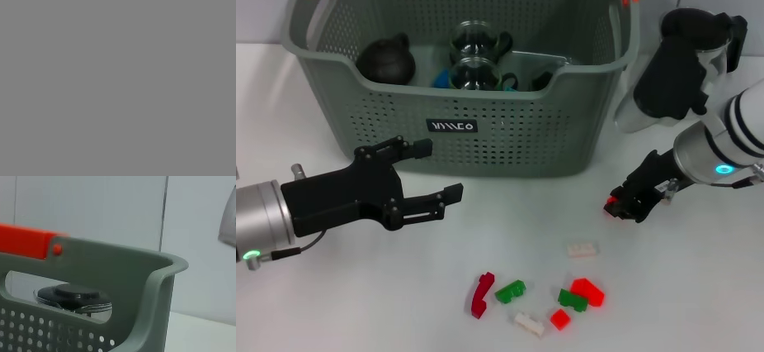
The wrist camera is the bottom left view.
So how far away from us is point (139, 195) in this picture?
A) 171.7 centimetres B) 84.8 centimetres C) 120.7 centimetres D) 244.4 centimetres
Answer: B
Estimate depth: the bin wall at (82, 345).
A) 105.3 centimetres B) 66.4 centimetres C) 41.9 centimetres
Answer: C
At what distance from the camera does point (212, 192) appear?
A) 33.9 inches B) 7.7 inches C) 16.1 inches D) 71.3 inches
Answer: A
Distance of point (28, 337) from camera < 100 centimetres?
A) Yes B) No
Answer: A
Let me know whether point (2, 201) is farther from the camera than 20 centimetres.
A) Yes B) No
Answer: A
